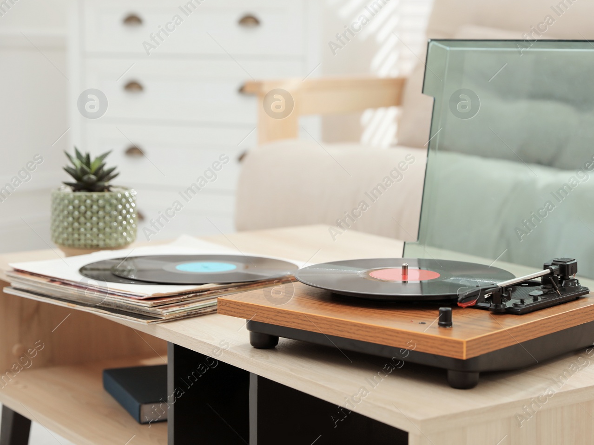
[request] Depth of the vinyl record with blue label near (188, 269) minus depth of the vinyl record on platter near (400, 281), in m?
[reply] 0.29 meters
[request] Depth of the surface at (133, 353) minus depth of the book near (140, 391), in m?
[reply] 0.27 meters
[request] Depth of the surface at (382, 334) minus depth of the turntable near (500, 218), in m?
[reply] -0.51 meters
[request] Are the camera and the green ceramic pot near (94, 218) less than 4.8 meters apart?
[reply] Yes
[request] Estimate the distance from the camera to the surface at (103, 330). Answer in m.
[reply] 2.04 meters
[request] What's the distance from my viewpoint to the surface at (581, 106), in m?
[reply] 1.80 meters
